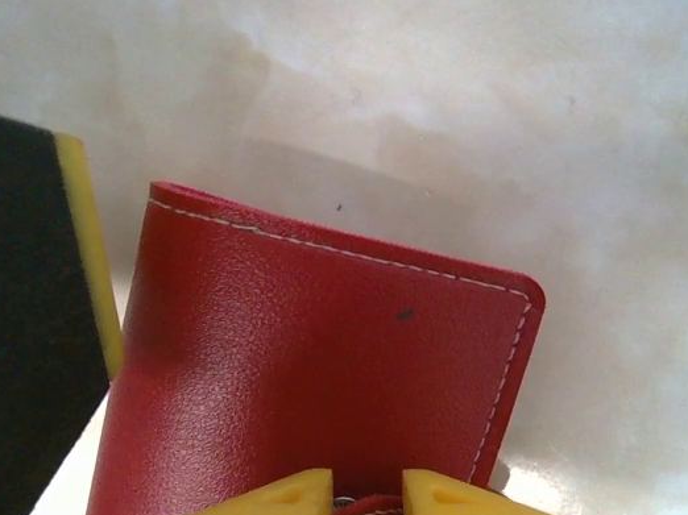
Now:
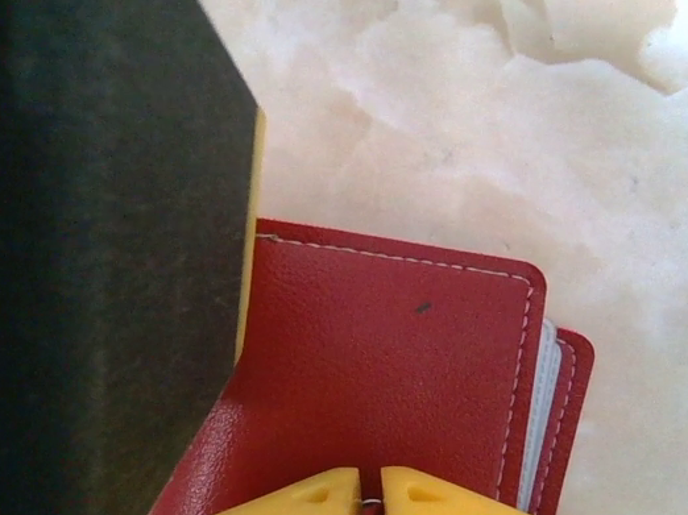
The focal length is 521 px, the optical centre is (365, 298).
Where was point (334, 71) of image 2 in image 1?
[223, 11]
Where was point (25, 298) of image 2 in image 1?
moved
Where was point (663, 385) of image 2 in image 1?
[602, 324]
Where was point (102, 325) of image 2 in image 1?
moved
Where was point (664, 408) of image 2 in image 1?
[603, 348]
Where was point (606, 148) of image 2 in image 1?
[538, 64]
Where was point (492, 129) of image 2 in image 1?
[404, 58]
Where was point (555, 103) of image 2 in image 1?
[476, 16]
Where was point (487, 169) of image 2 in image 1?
[401, 105]
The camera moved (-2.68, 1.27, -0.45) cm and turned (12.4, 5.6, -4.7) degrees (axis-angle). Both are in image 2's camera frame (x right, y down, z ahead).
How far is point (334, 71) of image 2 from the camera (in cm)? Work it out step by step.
Match in image 1: (223, 11)
Lens distortion: small
Corrected for the turn = (223, 11) rotated by (-12.4, -5.6, 4.7) degrees = (201, 127)
Parallax in x = 201 - 334 = -133 px
Pixels from centre = 201 - 365 = -164 px
Depth = (focal length * move right - pixels from centre * move ahead) / parallax = (521 * (-2.68) - (-164) * (-0.45)) / (-133) = (-1396.28 - 73.8) / (-133) = -1470.08 / (-133) = 11.1 cm
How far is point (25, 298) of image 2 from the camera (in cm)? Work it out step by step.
Match in image 1: it moved, so can't triangulate
Depth by eye ≈ 3.6 cm
